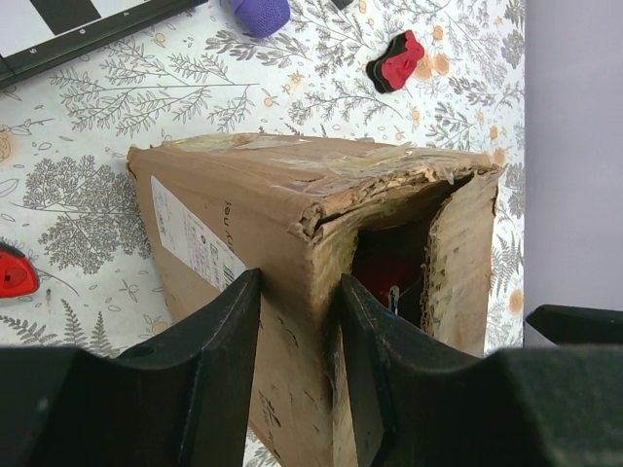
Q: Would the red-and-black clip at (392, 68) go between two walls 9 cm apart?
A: Yes.
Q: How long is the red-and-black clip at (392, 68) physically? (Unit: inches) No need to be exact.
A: 3 in.
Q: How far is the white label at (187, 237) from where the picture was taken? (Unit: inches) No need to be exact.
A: 8 in.
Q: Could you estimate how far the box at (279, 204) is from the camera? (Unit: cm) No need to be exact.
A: 12 cm.
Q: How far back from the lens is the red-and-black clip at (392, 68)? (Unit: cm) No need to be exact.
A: 43 cm.
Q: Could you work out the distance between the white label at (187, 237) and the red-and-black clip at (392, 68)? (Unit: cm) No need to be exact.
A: 33 cm.
